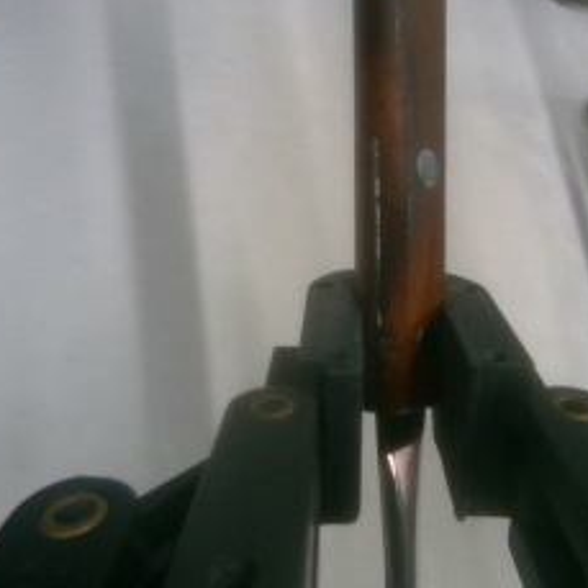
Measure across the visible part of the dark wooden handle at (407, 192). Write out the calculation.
Actual span: about 1.3 cm
Opposite edges: (358, 192), (442, 192)
Apparent span = 442 - 358 = 84 px
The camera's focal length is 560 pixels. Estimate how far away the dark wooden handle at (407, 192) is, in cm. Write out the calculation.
Distance from the camera = focal length * actual span / apparent span = 560 * 1.3 / 84 = 8.7 cm
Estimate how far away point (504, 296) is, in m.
0.19
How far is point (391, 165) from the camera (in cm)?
8.3
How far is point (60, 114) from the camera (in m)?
0.14
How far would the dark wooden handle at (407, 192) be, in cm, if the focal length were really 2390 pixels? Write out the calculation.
Distance from the camera = focal length * actual span / apparent span = 2390 * 1.3 / 84 = 37.0 cm
